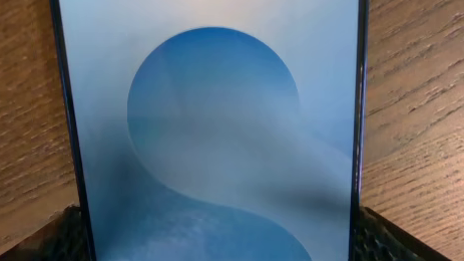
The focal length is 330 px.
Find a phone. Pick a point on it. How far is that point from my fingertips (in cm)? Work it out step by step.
Where the fingertips would meet: at (221, 226), depth ~ 9.5 cm
Phone: at (208, 16), depth ~ 7.8 cm
Forward = object depth - fingertip depth = 7.8 - 9.5 = -1.7 cm
Right of the fingertips ~ -0.3 cm
Down from the fingertips ~ -5.6 cm
Distance = sqrt(forward**2 + right**2 + down**2) = sqrt((-1.7)**2 + (-0.3)**2 + (-5.6)**2) = 5.9 cm
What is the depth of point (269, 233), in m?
0.09
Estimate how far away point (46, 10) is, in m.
0.09
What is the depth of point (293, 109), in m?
0.08
